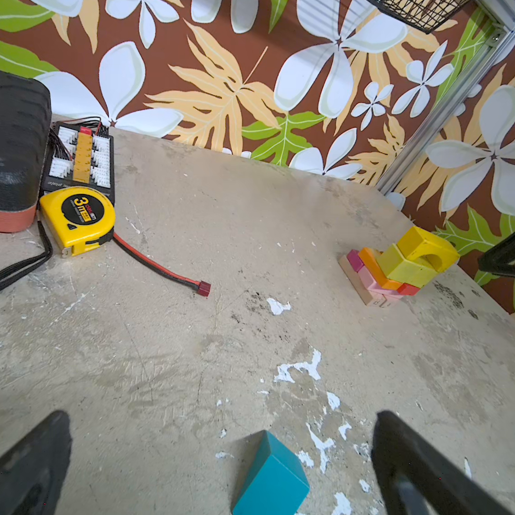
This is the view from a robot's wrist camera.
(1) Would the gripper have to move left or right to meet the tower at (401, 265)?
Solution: right
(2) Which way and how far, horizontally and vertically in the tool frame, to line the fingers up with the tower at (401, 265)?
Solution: 21.8cm right and 8.6cm down
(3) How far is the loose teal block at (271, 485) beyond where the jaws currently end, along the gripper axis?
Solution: 4.6cm
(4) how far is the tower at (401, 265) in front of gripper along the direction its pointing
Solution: 25.7cm
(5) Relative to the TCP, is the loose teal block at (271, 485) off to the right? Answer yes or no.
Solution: yes
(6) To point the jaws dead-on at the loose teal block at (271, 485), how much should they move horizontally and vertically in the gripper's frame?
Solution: 3.2cm right and 11.1cm down
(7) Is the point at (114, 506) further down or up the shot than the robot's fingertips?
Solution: down
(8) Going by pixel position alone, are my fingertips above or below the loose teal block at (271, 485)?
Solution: above
